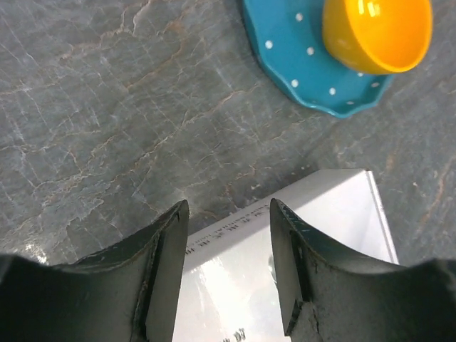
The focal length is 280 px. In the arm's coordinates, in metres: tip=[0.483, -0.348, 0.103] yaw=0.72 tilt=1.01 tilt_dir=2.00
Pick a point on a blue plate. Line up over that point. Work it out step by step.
Blue plate: pixel (283, 28)
Where the gripper would land: (185, 201)
Error right in the image ≈ 0.089 m
Error up in the image ≈ 0.162 m
Image right, in the arm's axes = (cos(yaw), sin(yaw)) = (cos(0.72), sin(0.72)) = (0.752, 0.659)
Image up, in the arm's axes = (-sin(yaw), cos(yaw)) = (-0.659, 0.752)
Move = error right × image right + error up × image up = 0.089 × (0.752, 0.659) + 0.162 × (-0.659, 0.752) = (-0.040, 0.180) m
New position = tip + move = (0.483, -0.348) + (-0.040, 0.180) = (0.443, -0.168) m
Length of the move = √((-0.040)² + 0.180²) = 0.184 m
Already lined up (within 0.02 m)? 0.184 ≥ 0.02, so no
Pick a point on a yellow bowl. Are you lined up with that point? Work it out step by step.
Yellow bowl: pixel (379, 37)
Where the gripper would land: (185, 201)
Error right in the image ≈ 0.184 m
Error up in the image ≈ 0.161 m
Image right, in the arm's axes = (cos(yaw), sin(yaw)) = (cos(0.72), sin(0.72)) = (0.752, 0.659)
Image up, in the arm's axes = (-sin(yaw), cos(yaw)) = (-0.659, 0.752)
Move = error right × image right + error up × image up = 0.184 × (0.752, 0.659) + 0.161 × (-0.659, 0.752) = (0.032, 0.242) m
New position = tip + move = (0.483, -0.348) + (0.032, 0.242) = (0.515, -0.106) m
Length of the move = √(0.032² + 0.242²) = 0.244 m
Lined up (within 0.02 m)? 0.244 ≥ 0.02, so no
